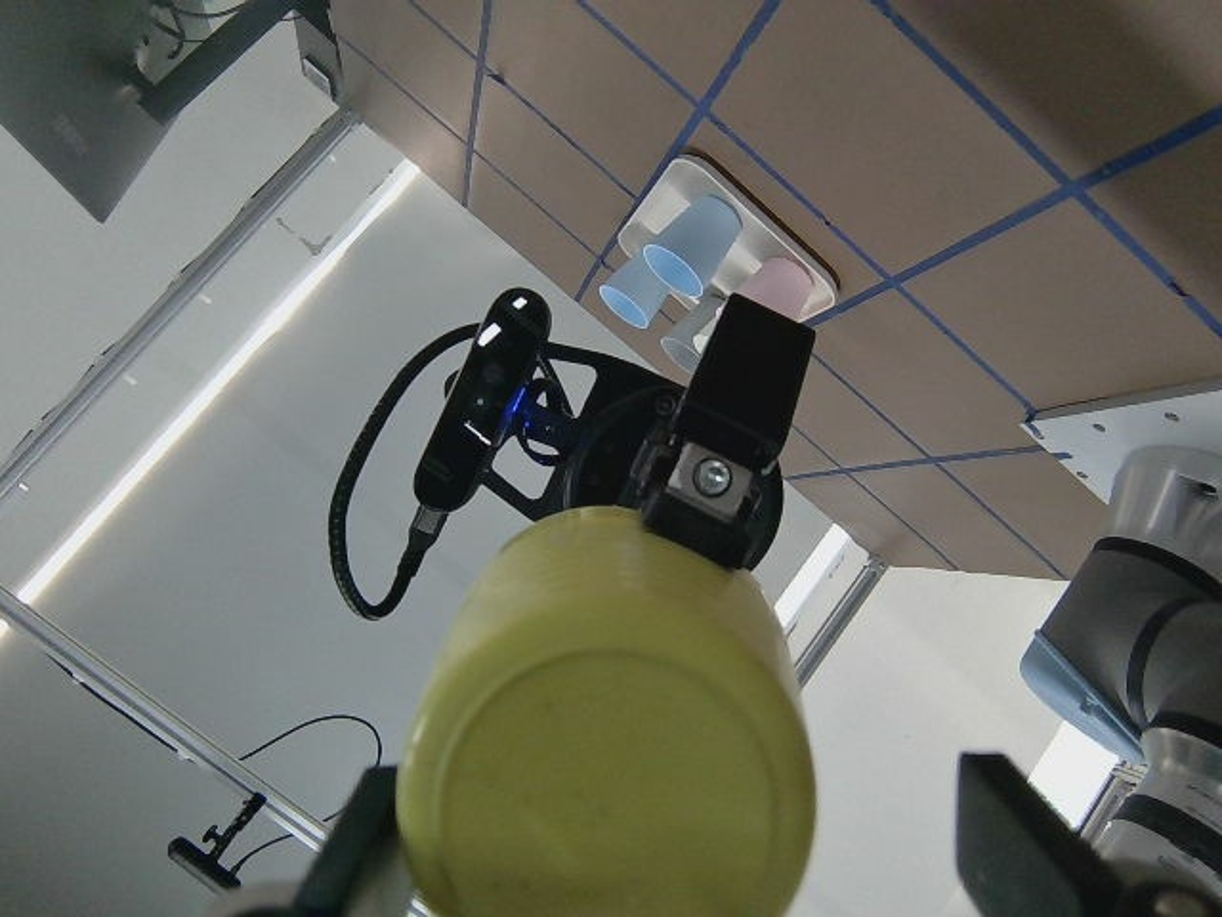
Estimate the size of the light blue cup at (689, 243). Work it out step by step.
Actual size ≈ 9.9 cm
Edge pixels: (665, 282), (717, 199)
Size in pixels = sqrt((717 - 665)^2 + (282 - 199)^2) = 98 px
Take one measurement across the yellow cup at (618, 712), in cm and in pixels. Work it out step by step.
Actual size ≈ 5.5 cm
Edge pixels: (421, 712), (799, 712)
Size in pixels = 799 - 421 = 378 px
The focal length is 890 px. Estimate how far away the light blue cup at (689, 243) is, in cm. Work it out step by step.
Depth = focal length * actual size / size in pixels = 890 * 9.9 / 98 = 89.9 cm
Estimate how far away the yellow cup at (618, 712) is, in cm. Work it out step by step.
Depth = focal length * actual size / size in pixels = 890 * 5.5 / 378 = 12.9 cm
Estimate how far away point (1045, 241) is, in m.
0.658
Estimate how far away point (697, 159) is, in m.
0.872
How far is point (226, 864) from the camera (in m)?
1.386
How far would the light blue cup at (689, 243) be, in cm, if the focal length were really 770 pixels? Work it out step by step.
Depth = focal length * actual size / size in pixels = 770 * 9.9 / 98 = 77.8 cm
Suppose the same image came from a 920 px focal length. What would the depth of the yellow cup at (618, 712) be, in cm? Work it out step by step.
Depth = focal length * actual size / size in pixels = 920 * 5.5 / 378 = 13.4 cm
